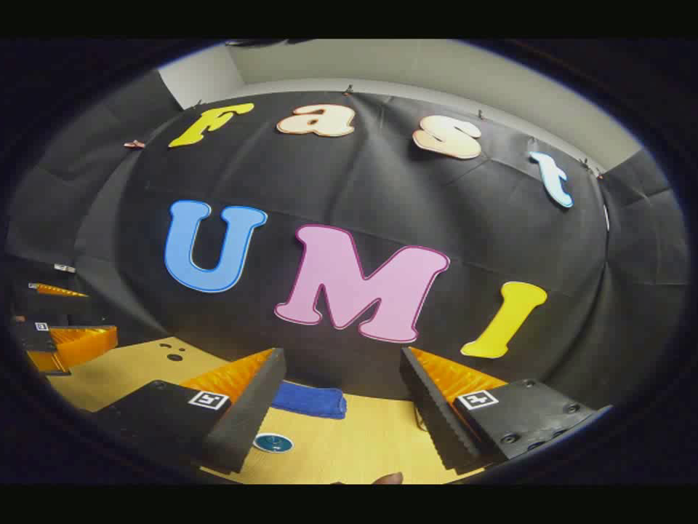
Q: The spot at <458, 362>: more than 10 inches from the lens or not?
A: yep
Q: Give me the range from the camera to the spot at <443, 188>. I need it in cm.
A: 59.2 centimeters, roughly.
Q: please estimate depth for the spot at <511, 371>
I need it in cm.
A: It's 52.1 centimeters away.
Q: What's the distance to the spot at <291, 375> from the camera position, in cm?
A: It's 61.9 centimeters away.
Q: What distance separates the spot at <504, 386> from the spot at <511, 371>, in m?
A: 0.716 meters
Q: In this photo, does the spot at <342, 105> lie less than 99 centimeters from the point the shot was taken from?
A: yep
